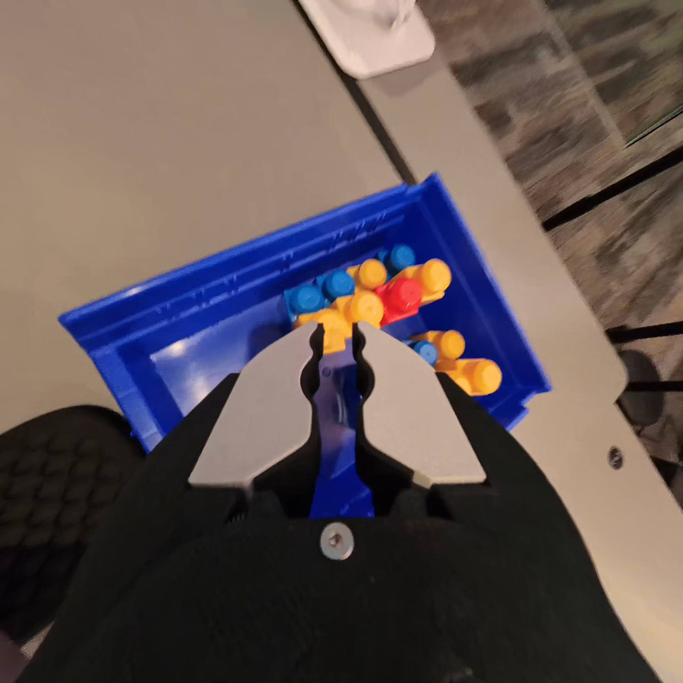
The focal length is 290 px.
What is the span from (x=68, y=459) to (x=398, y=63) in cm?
55.5

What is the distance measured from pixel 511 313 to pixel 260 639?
266 mm

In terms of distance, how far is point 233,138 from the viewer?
29.9cm

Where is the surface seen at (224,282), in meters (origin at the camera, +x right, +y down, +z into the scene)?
(-0.082, -0.042, 0.202)

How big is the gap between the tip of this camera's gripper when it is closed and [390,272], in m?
0.156

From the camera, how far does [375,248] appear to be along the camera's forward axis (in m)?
0.324

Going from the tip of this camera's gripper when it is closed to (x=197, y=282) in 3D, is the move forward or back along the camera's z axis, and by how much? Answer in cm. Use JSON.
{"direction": "forward", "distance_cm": 4.1}

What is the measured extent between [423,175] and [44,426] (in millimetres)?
451

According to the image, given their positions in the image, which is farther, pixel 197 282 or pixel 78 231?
pixel 78 231

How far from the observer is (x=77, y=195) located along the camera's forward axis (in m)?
0.248

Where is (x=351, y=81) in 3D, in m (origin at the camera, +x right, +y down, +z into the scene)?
(0.013, -0.324, 0.357)

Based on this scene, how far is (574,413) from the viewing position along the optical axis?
0.393 m

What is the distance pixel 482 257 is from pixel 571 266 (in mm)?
1724

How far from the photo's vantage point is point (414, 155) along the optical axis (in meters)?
0.370

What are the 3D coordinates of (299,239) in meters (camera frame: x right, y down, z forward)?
(-0.031, -0.075, 0.211)

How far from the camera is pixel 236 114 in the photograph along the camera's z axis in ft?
0.996

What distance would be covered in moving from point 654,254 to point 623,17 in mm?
1919

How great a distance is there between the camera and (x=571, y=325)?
1.363ft

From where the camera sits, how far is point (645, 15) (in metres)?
2.257

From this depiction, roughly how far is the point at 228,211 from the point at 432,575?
319 millimetres

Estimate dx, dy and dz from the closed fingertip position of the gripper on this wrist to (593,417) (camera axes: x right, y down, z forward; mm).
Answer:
(357, 114, 259)

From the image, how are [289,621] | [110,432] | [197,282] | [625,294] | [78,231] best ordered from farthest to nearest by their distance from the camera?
[625,294]
[78,231]
[110,432]
[197,282]
[289,621]

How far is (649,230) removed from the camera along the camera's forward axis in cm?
181.5

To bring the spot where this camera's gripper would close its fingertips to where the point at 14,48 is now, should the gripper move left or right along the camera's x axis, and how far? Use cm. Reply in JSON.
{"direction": "left", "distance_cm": 28.3}

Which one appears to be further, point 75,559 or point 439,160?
point 439,160

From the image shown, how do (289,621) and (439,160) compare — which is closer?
(289,621)

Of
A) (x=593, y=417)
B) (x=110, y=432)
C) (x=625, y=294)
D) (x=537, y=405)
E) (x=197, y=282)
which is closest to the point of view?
(x=197, y=282)
